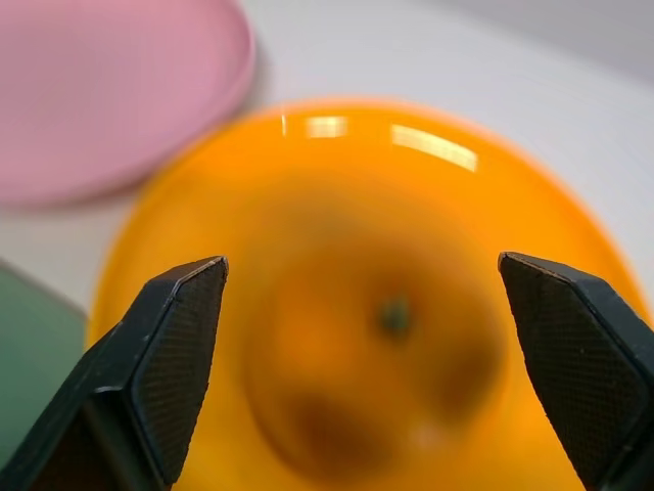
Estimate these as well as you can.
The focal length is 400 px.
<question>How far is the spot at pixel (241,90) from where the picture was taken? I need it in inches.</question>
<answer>8.2in.</answer>
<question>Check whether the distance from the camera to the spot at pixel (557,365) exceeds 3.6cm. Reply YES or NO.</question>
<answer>YES.</answer>
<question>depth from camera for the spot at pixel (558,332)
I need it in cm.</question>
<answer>7.7cm.</answer>
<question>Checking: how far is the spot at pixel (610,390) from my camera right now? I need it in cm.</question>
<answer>6.4cm.</answer>
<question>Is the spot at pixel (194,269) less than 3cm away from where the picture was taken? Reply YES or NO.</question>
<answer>NO.</answer>
